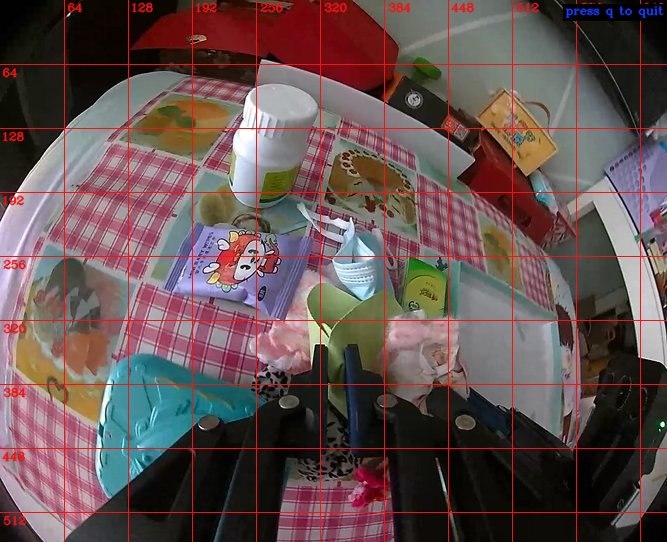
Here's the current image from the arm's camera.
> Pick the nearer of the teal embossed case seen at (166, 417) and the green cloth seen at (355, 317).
Looking at the teal embossed case seen at (166, 417) and the green cloth seen at (355, 317), what sits nearer the lens is the teal embossed case.
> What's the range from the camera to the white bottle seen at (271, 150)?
The white bottle seen at (271, 150) lies at roughly 15.2 cm from the camera.
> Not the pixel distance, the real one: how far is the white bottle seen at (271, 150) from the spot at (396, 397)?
The distance separating the white bottle seen at (271, 150) and the spot at (396, 397) is roughly 16.2 cm.
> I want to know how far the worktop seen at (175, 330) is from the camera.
The worktop seen at (175, 330) sits 15.6 cm from the camera.
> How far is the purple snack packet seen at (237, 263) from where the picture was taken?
The camera's distance to the purple snack packet seen at (237, 263) comes out to 15.8 cm.
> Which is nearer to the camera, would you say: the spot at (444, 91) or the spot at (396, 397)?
Weighing the spot at (444, 91) against the spot at (396, 397) for camera distance, the nearer is the spot at (396, 397).
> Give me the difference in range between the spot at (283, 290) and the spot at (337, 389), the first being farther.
Behind the spot at (337, 389), at a greater camera distance, sits the spot at (283, 290), by 2.9 cm.
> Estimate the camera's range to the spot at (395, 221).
From the viewpoint of this photo, the spot at (395, 221) is 27.1 cm away.
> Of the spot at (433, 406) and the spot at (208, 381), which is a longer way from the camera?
Comparing how far the spot at (433, 406) and the spot at (208, 381) are from the camera, the farther is the spot at (433, 406).
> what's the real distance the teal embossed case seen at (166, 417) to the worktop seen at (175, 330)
The real-world distance between the teal embossed case seen at (166, 417) and the worktop seen at (175, 330) is approximately 10.1 cm.
